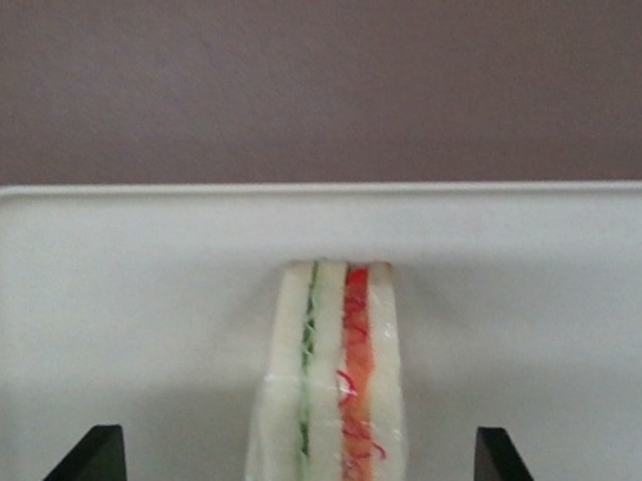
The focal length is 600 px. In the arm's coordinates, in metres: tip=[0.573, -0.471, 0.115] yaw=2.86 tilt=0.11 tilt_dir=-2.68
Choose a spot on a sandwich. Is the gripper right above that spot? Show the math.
Sandwich: at (327, 438)
Where the gripper would land: (303, 384)
Offset right in the image ≈ 0.008 m
Offset up in the image ≈ -0.017 m
Image right, in the arm's axes = (cos(yaw), sin(yaw)) = (cos(2.86), sin(2.86)) = (-0.961, 0.278)
Image up, in the arm's axes = (-sin(yaw), cos(yaw)) = (-0.278, -0.961)
Move = offset right · image right + offset up · image up = 0.008 · (-0.961, 0.278) + (-0.017) · (-0.278, -0.961) = (-0.003, 0.019) m
New position = tip + move = (0.573, -0.471) + (-0.003, 0.019) = (0.570, -0.452) m
Distance to move = √((-0.003)² + 0.019²) = 0.019 m
Lined up (within 0.02 m)? 0.019 < 0.02, so yes
